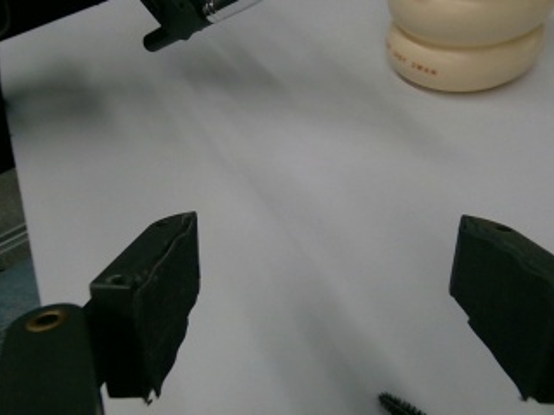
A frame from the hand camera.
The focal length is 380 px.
(1) What's the as-the-crow-flies distance from the point at [395, 376] to the cream pot at [463, 44]?
Solution: 19.0 cm
(2) Estimate the extra distance from the camera to the cream pot at [463, 44] compared with the point at [463, 315].
Solution: 5.7 cm
(3) Estimate how far the point at [440, 348] lies from the point at [315, 191] in the physical scene.
Solution: 10.7 cm
(4) the point at [419, 320] vs the point at [535, 175], which is further away
Solution: The point at [535, 175]
